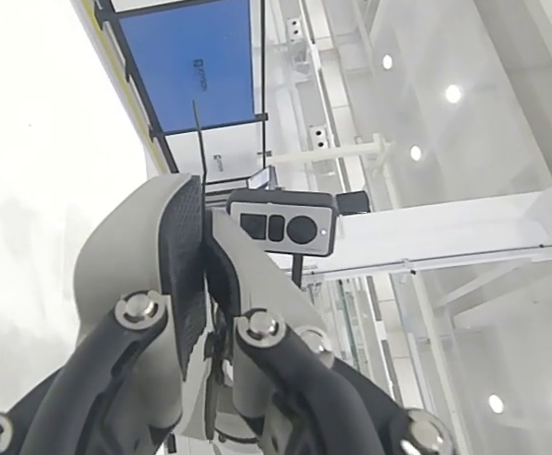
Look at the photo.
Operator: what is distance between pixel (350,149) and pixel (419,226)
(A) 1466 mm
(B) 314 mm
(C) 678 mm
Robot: (A)
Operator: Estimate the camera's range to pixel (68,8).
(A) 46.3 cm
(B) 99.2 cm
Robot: (A)
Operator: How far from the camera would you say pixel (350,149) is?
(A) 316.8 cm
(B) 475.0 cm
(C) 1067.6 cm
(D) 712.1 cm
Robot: (B)
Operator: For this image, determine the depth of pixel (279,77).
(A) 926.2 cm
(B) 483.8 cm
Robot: (B)
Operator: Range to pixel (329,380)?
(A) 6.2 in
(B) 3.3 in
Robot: (B)
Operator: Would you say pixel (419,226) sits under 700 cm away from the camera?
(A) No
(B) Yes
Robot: (B)
